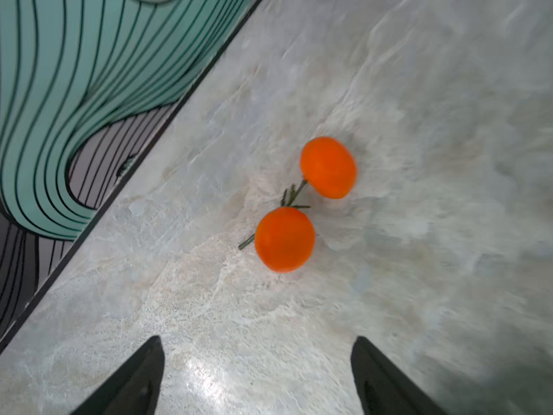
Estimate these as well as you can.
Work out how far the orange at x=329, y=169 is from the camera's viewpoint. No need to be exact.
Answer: 17 centimetres
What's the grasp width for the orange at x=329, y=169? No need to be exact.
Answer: 4 centimetres
